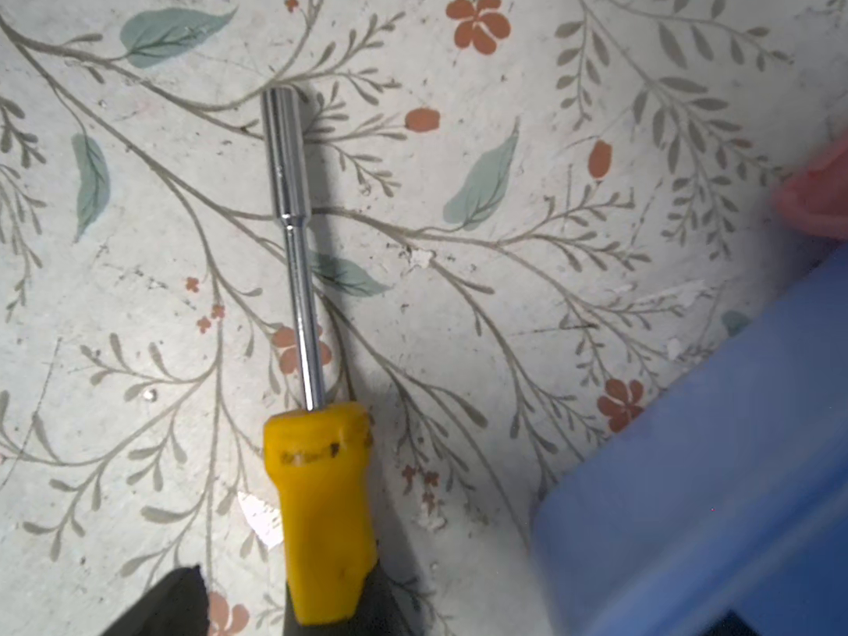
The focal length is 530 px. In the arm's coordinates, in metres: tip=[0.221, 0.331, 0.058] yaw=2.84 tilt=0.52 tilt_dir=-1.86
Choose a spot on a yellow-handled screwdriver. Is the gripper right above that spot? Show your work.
Yellow-handled screwdriver: pixel (321, 516)
Spot straight below the gripper: (427, 510)
Error right in the picture ≈ -0.024 m
Error up in the picture ≈ 0.007 m
Picture right, in the arm's axes = (cos(yaw), sin(yaw)) = (cos(2.84), sin(2.84)) = (-0.955, 0.297)
Picture up, in the arm's axes = (-sin(yaw), cos(yaw)) = (-0.297, -0.955)
Move = error right × picture right + error up × picture up = -0.024 × (-0.955, 0.297) + 0.007 × (-0.297, -0.955) = (0.021, -0.014) m
Target = tip + move = (0.221, 0.331) + (0.021, -0.014) = (0.242, 0.317) m
Length of the move = √(0.021² + (-0.014)²) = 0.025 m
Lined up (within 0.02 m)? 0.025 ≥ 0.02, so no
